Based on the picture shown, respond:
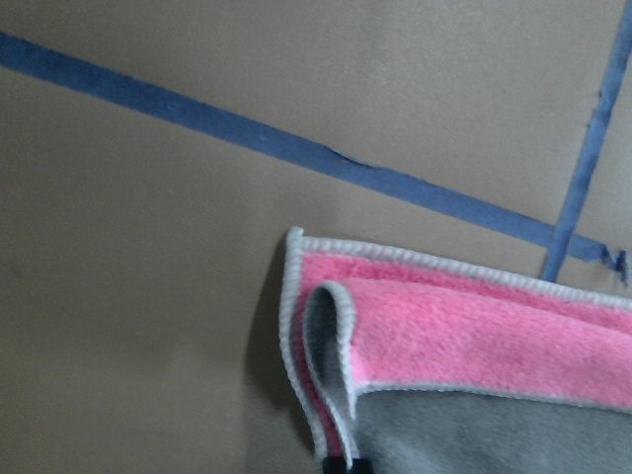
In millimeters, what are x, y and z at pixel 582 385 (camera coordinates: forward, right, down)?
(188, 109, 60)

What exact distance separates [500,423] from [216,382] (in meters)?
0.11

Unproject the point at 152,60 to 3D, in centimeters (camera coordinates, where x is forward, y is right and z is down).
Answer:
(15.5, -5.5, -6.0)

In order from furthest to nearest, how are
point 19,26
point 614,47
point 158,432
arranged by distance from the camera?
point 614,47, point 158,432, point 19,26

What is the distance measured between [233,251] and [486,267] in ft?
0.35

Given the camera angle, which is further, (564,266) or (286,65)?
(564,266)

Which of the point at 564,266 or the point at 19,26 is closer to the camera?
the point at 19,26

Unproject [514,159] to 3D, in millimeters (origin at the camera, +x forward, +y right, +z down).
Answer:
(192, 83, -34)

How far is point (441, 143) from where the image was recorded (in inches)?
7.24

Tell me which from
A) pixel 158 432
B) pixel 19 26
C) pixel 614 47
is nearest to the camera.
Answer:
pixel 19 26

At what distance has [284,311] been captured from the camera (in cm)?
17.0

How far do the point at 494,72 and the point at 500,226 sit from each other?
0.207 feet

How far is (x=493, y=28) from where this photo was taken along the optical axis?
183 millimetres

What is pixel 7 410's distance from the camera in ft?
0.52

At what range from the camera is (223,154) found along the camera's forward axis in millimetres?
165

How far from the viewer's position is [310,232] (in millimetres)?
175

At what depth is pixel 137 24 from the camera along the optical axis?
0.501 feet

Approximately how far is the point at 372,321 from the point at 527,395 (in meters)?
0.08

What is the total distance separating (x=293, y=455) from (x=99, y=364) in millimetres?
82

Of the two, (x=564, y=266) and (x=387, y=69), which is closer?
(x=387, y=69)

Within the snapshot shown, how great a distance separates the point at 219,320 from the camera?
171mm

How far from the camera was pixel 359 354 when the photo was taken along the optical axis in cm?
16.6

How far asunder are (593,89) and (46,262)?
22.7 centimetres
